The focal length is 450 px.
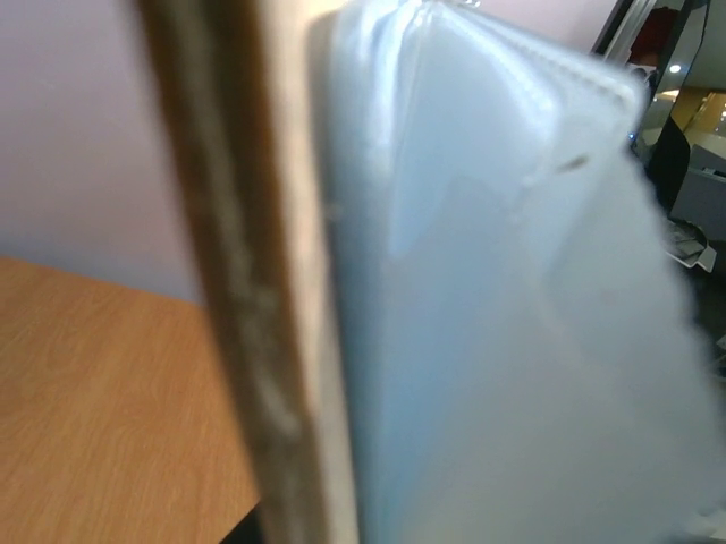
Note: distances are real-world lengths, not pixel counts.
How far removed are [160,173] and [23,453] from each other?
40.9 centimetres

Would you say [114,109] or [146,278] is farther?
[146,278]

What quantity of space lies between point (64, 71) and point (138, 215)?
0.215 m

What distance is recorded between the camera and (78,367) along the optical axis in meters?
0.532

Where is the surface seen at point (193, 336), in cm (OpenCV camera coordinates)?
(-24.8, 10.1, 66.1)

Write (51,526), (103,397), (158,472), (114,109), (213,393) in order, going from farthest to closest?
(114,109) → (213,393) → (103,397) → (158,472) → (51,526)

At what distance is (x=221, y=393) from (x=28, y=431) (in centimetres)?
20.6

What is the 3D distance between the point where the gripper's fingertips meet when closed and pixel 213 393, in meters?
0.533

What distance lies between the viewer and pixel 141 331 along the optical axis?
24.77 inches

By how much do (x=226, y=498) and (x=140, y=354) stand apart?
0.782 feet

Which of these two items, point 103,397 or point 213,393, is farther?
point 213,393

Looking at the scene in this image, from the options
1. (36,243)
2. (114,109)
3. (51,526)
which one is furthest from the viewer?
(36,243)

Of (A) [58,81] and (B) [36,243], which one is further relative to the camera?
(B) [36,243]

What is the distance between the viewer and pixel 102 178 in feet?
2.171

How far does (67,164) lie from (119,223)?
0.108 meters

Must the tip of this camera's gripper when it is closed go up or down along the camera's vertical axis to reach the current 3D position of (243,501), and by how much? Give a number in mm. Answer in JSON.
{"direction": "down", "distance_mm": 209}

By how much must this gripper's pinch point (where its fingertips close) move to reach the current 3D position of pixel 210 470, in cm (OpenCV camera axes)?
(-16.1, 18.5, 38.1)

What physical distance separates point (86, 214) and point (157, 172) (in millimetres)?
129

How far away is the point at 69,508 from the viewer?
15.46 inches

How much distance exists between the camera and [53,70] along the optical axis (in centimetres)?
59.5

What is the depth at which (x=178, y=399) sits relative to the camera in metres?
0.547

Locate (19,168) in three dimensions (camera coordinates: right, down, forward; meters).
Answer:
(-0.493, -0.146, 0.639)

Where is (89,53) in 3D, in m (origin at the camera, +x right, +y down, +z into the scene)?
(-0.364, -0.290, 0.592)

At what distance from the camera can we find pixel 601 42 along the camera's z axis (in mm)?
648

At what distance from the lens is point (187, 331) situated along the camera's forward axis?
0.667m

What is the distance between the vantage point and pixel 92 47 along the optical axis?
1.934ft
